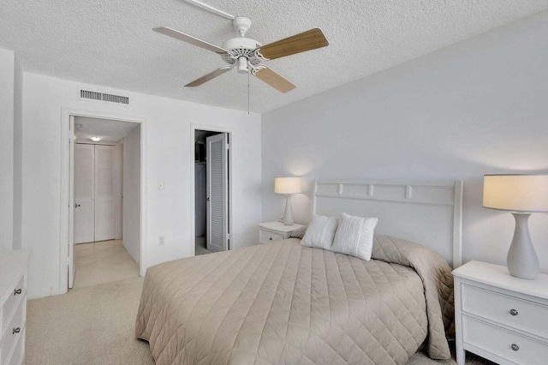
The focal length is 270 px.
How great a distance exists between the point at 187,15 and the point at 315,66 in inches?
52.0

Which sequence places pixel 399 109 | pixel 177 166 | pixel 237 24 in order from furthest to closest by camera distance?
pixel 177 166
pixel 399 109
pixel 237 24

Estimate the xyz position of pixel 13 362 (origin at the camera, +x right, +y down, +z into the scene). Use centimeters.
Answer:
(-136, 94, 140)

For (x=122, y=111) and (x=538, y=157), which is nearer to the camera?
(x=538, y=157)

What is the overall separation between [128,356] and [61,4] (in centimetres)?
249

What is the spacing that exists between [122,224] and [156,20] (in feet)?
16.9

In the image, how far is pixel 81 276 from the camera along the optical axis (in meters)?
3.65

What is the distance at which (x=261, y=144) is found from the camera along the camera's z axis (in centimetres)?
470

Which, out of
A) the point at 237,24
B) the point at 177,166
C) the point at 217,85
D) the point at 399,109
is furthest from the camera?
the point at 177,166

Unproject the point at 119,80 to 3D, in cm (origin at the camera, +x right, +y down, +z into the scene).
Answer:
(-178, -117, 308)

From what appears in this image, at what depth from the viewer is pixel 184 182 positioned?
12.9ft

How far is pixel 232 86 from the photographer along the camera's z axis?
332 centimetres

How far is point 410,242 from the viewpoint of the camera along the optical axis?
92.2 inches

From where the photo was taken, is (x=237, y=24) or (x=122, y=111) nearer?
(x=237, y=24)

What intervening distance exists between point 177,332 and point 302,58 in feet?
7.85

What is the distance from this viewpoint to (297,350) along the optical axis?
122 centimetres

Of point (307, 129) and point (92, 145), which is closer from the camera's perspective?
point (307, 129)

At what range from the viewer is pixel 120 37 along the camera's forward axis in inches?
85.0

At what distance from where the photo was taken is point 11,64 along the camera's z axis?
239 cm

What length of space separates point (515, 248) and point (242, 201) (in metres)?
3.48

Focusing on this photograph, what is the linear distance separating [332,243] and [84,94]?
3.29 m

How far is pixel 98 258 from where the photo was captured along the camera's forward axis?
14.8 ft

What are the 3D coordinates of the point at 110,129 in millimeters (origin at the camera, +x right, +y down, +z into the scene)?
(-2738, -884, 4504)
